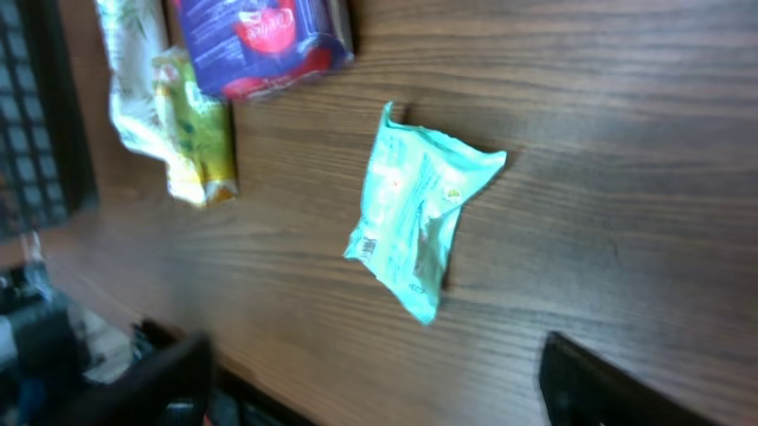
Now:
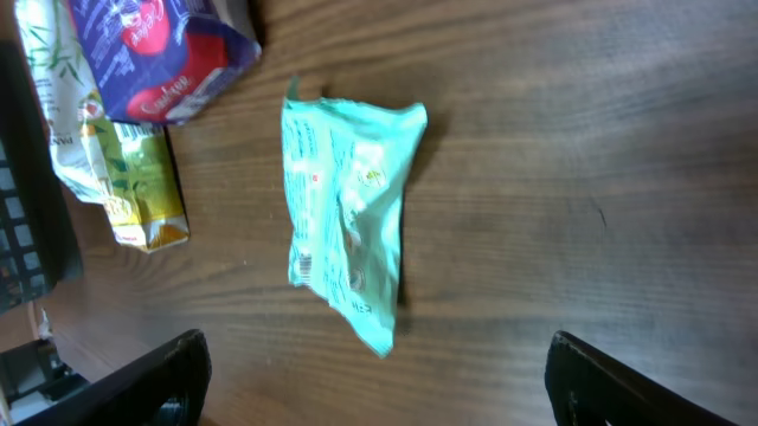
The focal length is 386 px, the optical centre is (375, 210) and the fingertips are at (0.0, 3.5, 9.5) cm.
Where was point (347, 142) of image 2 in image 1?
[438, 166]
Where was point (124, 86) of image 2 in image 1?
[227, 70]
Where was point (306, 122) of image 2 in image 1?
[401, 140]
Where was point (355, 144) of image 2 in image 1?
[445, 170]
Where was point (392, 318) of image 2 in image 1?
[437, 299]
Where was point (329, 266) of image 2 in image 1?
[396, 254]
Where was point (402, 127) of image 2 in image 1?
[484, 163]
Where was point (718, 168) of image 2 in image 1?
[702, 235]
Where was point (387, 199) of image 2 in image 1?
[454, 210]
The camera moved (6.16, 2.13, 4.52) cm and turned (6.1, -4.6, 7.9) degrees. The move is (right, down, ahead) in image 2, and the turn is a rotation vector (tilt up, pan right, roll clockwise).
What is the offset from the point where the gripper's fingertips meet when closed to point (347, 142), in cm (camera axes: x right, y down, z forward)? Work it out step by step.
Same point in image 1: (438, 166)
Lens distortion: small
With the camera's turn undone = (438, 166) rotated by (-6.1, 4.6, -7.9) degrees = (466, 196)
Shift in x = 466 - 347 = 119 px
Pixels from centre = 466 - 375 = 91 px
Depth = (focal length * move right - pixels from centre * move ahead) / shift = (386 * 6.16 - 91 * 4.52) / 119 = (2377.76 - 411.32) / 119 = 1966.44 / 119 = 16.5 cm
Right of the camera = (x - centre x) * depth / focal length = (347 - 375) * 16.5 / 386 = -1.2 cm
Down from the camera = (y - centre y) * depth / focal length = (142 - 210) * 16.5 / 386 = -2.9 cm
Offset = (right, down, depth) - fingertips = (-1.2, -2.9, 16.5) - (0.0, 3.5, 9.5) = (-1.2, -6.4, 7.0) cm
Is that point where the fingertips would close? no
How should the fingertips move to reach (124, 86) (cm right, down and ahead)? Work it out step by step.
Same point in image 1: (227, 70)
Lens distortion: small
With the camera's turn undone = (227, 70) rotated by (-6.1, 4.6, -7.9) degrees = (251, 136)
Shift in x = 251 - 124 = 127 px
Pixels from centre = 251 - 375 = -124 px
Depth = (focal length * move right - pixels from centre * move ahead) / shift = (386 * 6.16 - (-124) * 4.52) / 127 = (2377.76 - (-560.48)) / 127 = 2938.24 / 127 = 23.1 cm
Right of the camera: about -15.2 cm
Down from the camera: about -7.5 cm
Offset = (right, down, depth) - fingertips = (-15.2, -7.5, 23.1) - (0.0, 3.5, 9.5) = (-15.2, -11.0, 13.6) cm
Is that point where the fingertips would close? no
